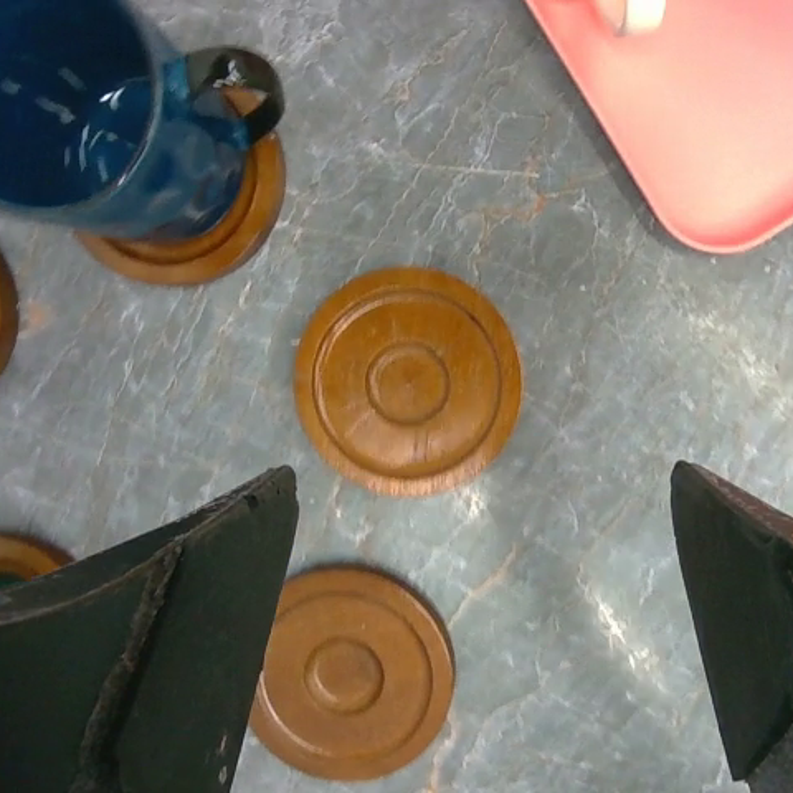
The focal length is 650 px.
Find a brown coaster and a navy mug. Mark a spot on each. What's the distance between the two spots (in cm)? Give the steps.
Brown coaster: at (408, 367), depth ≈ 31.1 cm
Navy mug: at (96, 131), depth ≈ 28.5 cm
Gap in the image plane ≈ 17.1 cm
Depth gap = 31.1 − 28.5 = 2.6 cm
Straight-line distance = √(gap in the image plane² + depth gap²) = √(17.1² + 2.6²) = 17.3 cm
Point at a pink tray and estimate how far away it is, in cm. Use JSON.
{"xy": [747, 111], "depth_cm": 29.9}
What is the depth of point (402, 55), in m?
0.306
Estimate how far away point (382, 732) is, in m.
0.321
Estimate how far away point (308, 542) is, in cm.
32.5
